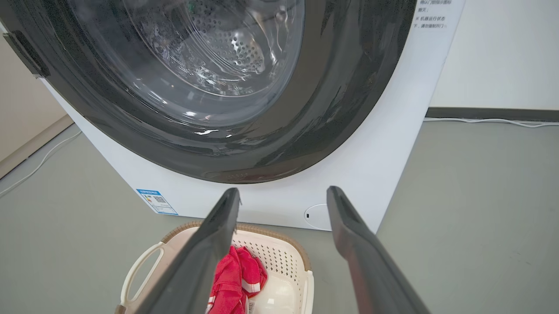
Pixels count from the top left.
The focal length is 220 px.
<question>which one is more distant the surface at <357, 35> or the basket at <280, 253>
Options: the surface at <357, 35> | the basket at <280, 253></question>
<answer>the basket at <280, 253></answer>
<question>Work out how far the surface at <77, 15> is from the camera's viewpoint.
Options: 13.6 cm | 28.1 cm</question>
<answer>28.1 cm</answer>
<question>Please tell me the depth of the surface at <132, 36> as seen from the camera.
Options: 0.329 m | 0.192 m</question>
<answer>0.329 m</answer>
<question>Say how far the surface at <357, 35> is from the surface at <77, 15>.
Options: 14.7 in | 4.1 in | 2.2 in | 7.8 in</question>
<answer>14.7 in</answer>
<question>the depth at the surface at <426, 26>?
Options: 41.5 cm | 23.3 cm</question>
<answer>23.3 cm</answer>
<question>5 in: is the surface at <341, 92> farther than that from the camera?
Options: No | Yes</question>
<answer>Yes</answer>
